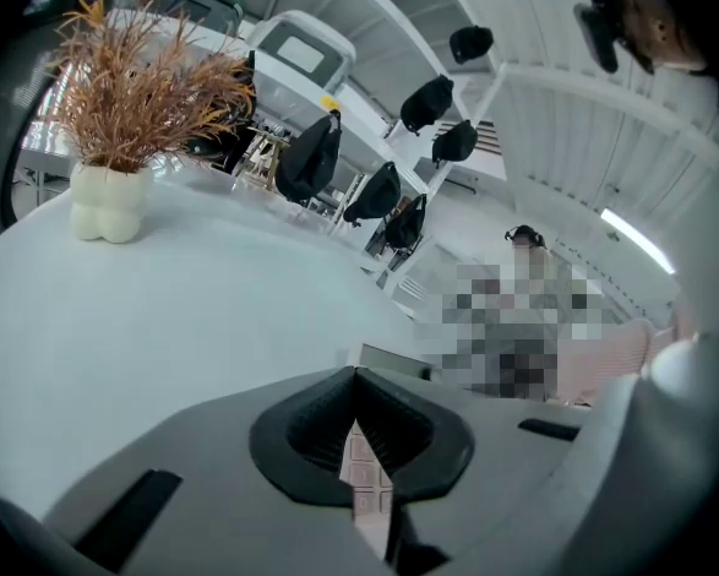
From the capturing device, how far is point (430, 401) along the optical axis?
69 millimetres

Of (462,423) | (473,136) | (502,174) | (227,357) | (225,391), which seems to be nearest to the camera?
(462,423)

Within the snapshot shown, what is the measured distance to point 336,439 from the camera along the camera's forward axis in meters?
0.084

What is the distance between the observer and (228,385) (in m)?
0.108

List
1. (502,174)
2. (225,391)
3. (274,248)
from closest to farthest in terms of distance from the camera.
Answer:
(225,391) < (274,248) < (502,174)

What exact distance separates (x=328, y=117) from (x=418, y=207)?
529 mm

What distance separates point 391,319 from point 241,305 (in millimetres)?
263

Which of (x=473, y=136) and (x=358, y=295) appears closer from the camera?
(x=358, y=295)

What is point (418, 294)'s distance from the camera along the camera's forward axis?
3.654ft

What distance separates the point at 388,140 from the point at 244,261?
127.8 centimetres

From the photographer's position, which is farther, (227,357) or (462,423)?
(227,357)

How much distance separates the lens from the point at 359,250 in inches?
36.01

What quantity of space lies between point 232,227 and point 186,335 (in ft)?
0.857

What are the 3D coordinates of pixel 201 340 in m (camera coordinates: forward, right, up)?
(0.119, -0.127, -0.044)

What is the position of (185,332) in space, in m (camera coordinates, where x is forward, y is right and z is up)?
(0.113, -0.140, -0.038)

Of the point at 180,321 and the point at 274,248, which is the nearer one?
the point at 180,321

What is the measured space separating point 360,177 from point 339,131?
810 mm

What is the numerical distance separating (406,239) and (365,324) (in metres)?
0.629

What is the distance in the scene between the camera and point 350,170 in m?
1.140

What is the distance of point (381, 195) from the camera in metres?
0.558

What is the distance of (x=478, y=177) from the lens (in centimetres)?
312.2

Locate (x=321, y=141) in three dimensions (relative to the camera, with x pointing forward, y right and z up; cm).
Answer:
(38.5, -9.3, 37.2)

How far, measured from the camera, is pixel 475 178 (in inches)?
127.55
